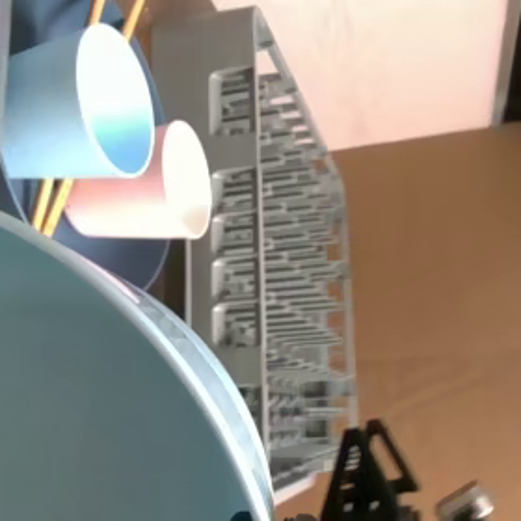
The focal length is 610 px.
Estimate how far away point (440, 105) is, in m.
1.029
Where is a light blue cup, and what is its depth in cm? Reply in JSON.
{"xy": [79, 125], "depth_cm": 28.4}
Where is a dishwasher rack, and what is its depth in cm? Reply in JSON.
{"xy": [281, 347], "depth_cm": 85.7}
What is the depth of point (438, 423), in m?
1.064
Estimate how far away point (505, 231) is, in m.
1.079
